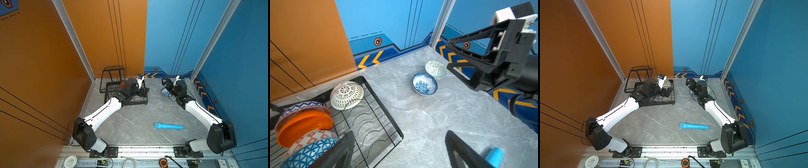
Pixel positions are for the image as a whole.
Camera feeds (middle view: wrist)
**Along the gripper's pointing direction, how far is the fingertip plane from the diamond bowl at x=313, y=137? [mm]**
86 millimetres from the fingertips.

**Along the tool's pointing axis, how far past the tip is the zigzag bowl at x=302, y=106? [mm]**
143 millimetres along the approach axis.

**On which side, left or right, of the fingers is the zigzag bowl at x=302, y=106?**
Looks like left.

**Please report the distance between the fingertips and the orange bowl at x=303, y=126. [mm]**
Estimated at 312 millimetres.

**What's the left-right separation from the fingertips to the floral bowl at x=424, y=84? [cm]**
12.7 centimetres to the right, roughly.

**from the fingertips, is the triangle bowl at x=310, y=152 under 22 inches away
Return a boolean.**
True

